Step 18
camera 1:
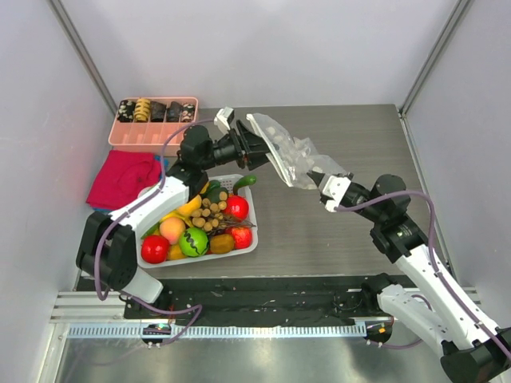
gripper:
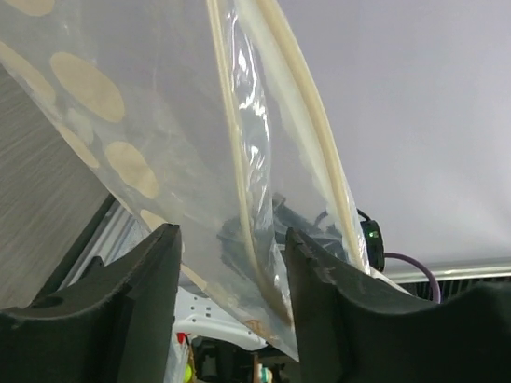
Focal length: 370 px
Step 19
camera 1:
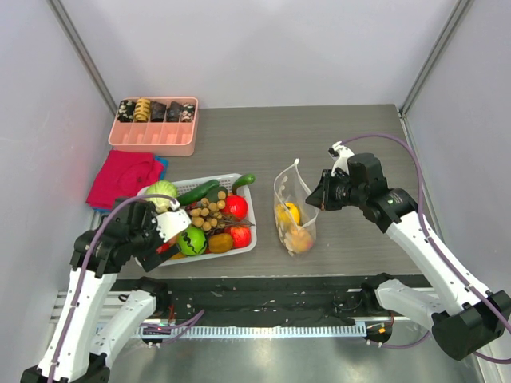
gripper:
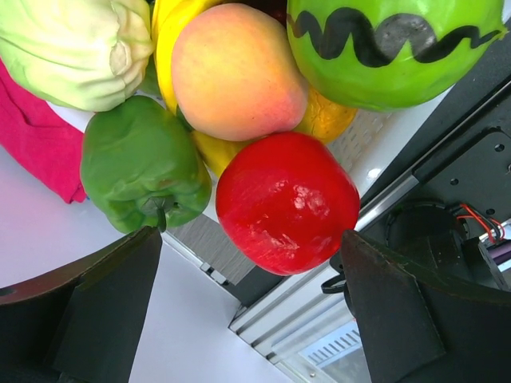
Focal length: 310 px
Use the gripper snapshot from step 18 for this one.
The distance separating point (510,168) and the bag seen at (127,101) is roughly 84.7 cm.
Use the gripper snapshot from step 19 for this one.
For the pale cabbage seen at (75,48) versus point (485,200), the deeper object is point (485,200).
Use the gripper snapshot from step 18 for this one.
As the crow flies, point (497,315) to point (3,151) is 52.2 cm.
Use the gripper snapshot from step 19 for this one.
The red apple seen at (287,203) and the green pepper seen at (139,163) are 8.3 cm apart.
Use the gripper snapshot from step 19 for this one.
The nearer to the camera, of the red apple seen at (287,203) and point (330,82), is point (330,82).
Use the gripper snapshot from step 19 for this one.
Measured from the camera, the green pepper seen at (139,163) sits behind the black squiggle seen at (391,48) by 6.3 cm.
